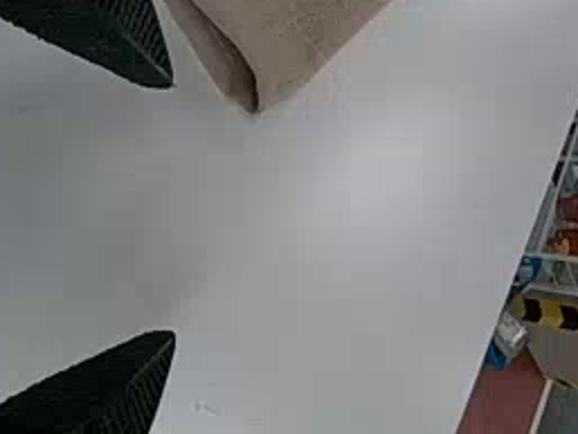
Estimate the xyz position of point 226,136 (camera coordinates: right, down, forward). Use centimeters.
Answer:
(-3.8, -5.1, 31.5)

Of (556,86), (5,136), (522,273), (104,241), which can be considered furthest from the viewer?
(522,273)

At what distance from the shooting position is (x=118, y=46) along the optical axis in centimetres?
17.7

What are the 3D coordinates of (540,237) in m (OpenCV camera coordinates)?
(0.971, 0.080, 1.762)

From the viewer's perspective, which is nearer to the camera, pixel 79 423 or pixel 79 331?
pixel 79 423

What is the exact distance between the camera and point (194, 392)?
313 mm

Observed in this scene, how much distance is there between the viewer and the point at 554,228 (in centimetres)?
178.7

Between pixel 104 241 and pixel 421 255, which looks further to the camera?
pixel 421 255

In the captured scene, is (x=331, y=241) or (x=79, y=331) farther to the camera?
(x=331, y=241)

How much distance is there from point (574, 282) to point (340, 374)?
5.843 ft

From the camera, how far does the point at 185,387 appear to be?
308 mm

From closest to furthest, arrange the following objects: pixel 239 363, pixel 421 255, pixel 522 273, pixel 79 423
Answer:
pixel 79 423 < pixel 239 363 < pixel 421 255 < pixel 522 273

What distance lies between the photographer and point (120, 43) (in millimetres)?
175

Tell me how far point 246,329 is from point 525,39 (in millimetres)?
508

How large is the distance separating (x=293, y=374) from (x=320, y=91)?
0.692 ft

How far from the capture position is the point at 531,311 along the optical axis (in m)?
2.312

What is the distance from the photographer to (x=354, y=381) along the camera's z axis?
40.9 cm

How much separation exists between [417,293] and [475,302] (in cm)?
12.0

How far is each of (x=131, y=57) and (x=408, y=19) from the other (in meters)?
0.314

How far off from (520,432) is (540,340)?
0.599 meters

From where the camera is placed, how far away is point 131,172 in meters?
0.280

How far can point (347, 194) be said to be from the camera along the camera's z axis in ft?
1.277

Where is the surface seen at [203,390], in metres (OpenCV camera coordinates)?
(-0.052, 0.108, 0.318)
